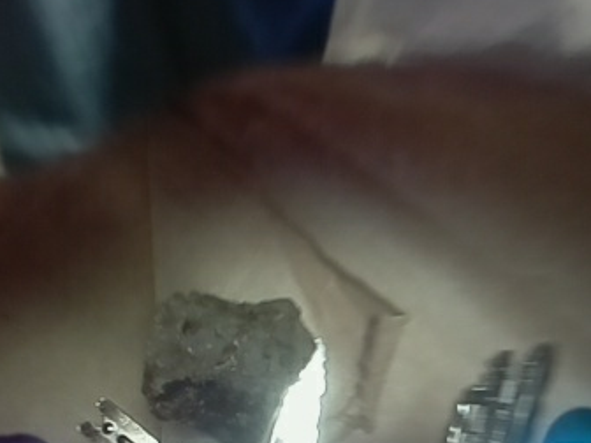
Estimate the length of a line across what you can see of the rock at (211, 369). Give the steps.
Actual size ~ 3.1 cm
Edge pixels: (145, 364), (298, 377)
Apparent size = sqrt((298 - 145)**2 + (377 - 364)**2) = 154 px
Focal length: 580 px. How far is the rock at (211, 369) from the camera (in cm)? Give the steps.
Depth = focal length * actual size / apparent size = 580 * 3.1 / 154 = 11.7 cm
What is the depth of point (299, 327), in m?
0.124
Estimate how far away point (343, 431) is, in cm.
12.8
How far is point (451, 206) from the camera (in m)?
0.132
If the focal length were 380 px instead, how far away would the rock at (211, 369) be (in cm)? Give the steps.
Depth = focal length * actual size / apparent size = 380 * 3.1 / 154 = 7.6 cm
